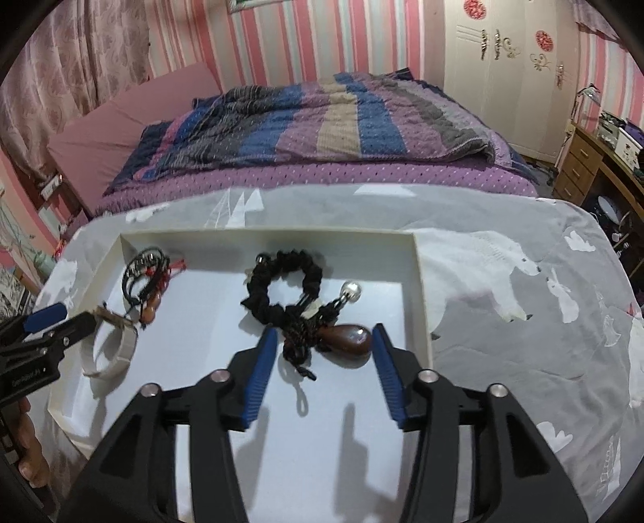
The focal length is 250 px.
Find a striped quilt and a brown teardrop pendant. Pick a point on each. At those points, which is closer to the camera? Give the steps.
Striped quilt: pixel (356, 117), depth ≈ 101.3 cm
Brown teardrop pendant: pixel (347, 340), depth ≈ 16.1 cm
Comparison: 16.1 < 101.3
Closer to the camera: brown teardrop pendant
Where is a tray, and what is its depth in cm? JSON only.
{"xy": [325, 454], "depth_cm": 12.3}
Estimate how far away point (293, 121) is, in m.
1.053
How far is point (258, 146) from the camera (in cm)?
89.8
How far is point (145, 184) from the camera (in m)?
0.956
